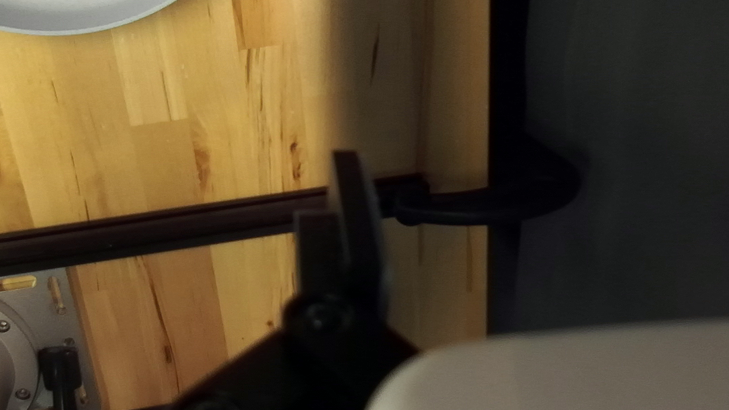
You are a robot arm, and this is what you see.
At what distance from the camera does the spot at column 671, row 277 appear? It's about 17.8 inches away.
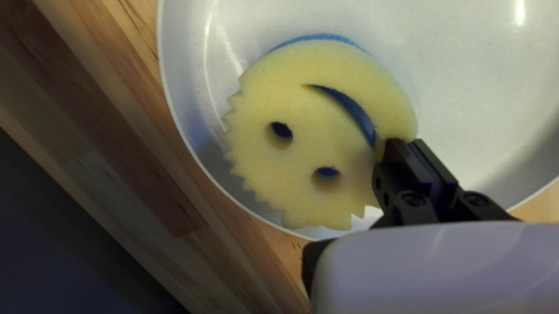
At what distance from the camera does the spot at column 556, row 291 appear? It's about 2.5 inches away.
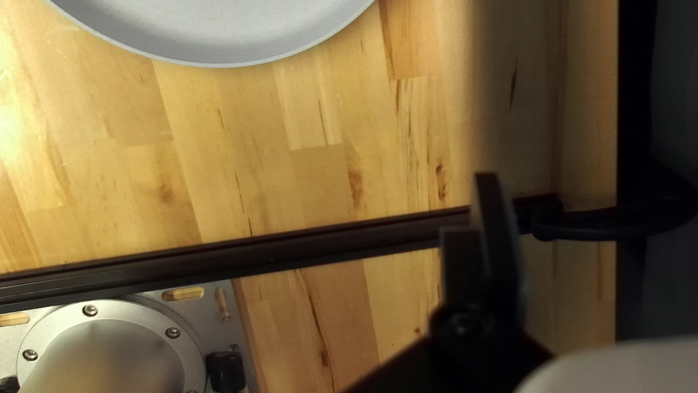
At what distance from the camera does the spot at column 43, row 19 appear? It's about 15.8 inches away.
